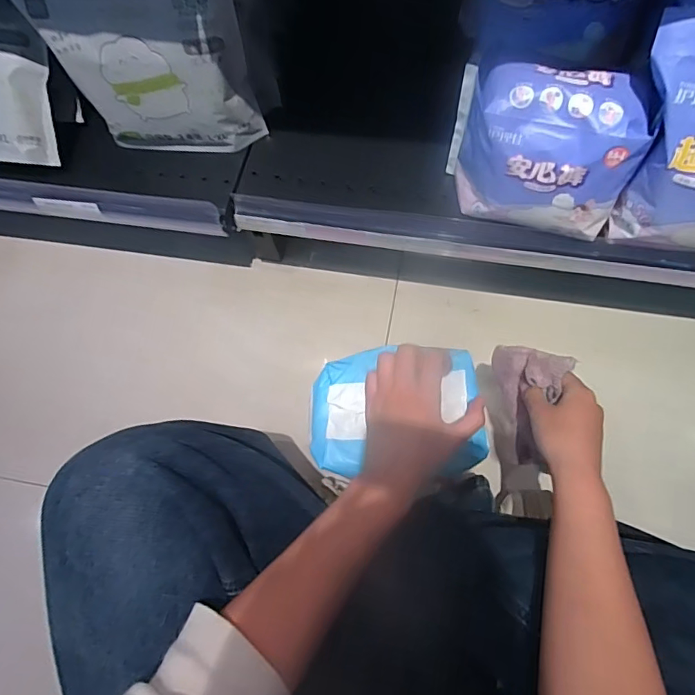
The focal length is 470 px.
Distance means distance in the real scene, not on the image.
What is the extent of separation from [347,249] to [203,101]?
28.7cm

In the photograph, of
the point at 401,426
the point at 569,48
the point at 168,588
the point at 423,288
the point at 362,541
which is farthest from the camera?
the point at 423,288

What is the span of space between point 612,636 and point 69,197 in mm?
722

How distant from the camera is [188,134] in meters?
0.60

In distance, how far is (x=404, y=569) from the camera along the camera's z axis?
15.87 inches

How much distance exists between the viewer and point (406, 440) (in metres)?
0.40

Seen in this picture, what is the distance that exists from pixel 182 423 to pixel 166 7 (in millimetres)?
412

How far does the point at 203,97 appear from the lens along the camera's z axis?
21.65 inches

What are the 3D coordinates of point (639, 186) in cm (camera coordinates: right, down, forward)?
(29.2, -16.0, 45.9)

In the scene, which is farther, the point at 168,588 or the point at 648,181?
the point at 648,181

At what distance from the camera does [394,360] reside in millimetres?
436

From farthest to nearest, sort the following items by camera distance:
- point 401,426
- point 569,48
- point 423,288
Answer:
1. point 423,288
2. point 569,48
3. point 401,426

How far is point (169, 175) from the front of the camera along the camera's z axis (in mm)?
616

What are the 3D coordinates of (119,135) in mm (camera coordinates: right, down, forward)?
(-289, -270, 620)

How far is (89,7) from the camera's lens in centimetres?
49.7

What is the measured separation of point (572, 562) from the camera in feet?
1.07

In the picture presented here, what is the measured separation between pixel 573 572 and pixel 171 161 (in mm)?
616

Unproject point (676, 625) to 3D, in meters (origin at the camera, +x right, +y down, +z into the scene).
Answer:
(0.220, 0.186, 0.305)

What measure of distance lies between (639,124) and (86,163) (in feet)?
2.25

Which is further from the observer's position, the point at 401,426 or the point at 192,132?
the point at 192,132

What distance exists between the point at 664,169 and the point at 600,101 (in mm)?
86

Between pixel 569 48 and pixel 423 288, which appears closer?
pixel 569 48

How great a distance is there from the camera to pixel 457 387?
1.565 feet
